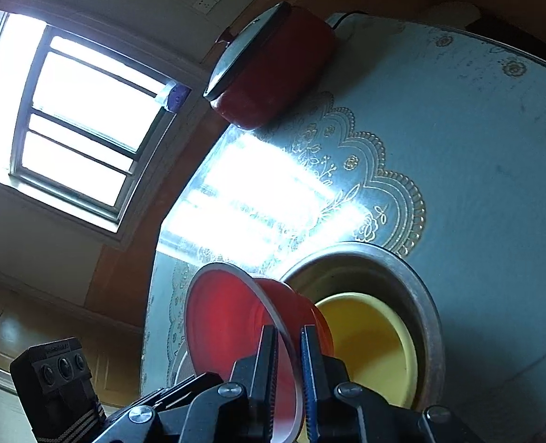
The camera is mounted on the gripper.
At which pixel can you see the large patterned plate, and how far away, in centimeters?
Not in the image.
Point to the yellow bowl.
x=369, y=342
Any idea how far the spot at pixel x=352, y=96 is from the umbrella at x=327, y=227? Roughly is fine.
No umbrella in this image.
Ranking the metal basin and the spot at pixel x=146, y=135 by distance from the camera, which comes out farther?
The spot at pixel x=146, y=135.
